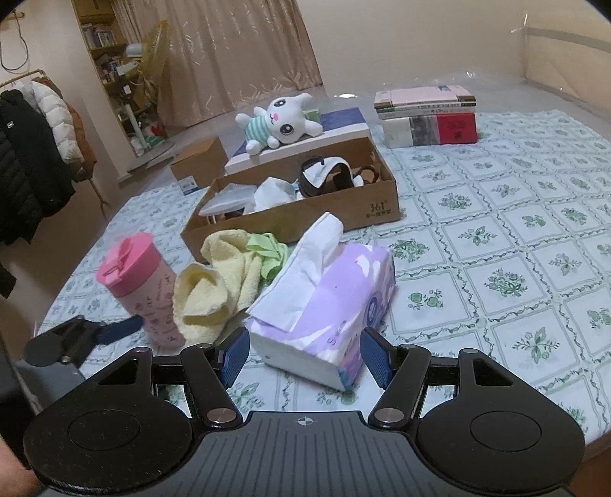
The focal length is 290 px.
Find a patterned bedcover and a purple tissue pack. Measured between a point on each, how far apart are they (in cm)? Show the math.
Patterned bedcover: pixel (501, 232), depth ≈ 31.8 cm
Purple tissue pack: pixel (351, 297), depth ≈ 23.8 cm
Difference across the image ≈ 23.8 cm
Depth difference = 31.8 − 23.8 = 8.0 cm
Total distance = √(difference across the image² + depth difference²) = √(23.8² + 8.0²) = 25.1 cm
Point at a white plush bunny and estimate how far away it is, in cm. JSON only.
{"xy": [283, 123], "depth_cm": 59.1}
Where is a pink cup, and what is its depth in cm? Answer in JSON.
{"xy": [134, 271], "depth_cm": 27.7}
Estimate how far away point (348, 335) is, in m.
0.22
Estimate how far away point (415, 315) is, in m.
0.28
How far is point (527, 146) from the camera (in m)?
0.46
